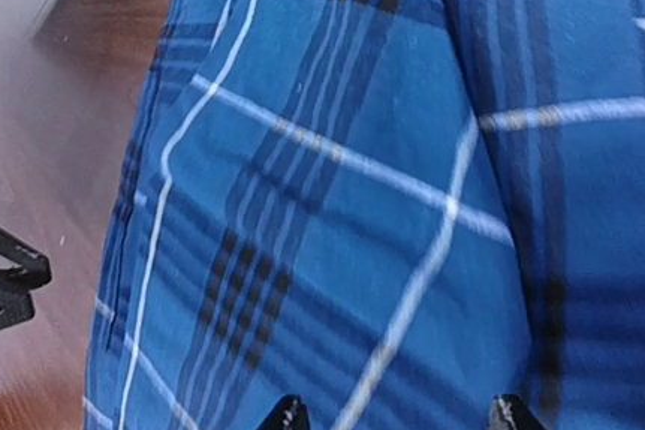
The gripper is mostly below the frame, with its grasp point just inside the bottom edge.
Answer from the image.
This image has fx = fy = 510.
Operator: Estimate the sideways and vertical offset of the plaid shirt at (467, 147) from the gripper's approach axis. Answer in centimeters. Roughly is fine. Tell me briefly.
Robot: Go 2 cm to the right and 4 cm up.
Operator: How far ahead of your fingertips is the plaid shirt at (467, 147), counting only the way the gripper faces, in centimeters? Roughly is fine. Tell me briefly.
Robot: 6 cm along the approach axis.
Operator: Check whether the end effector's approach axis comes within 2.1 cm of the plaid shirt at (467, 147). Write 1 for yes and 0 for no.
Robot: 0
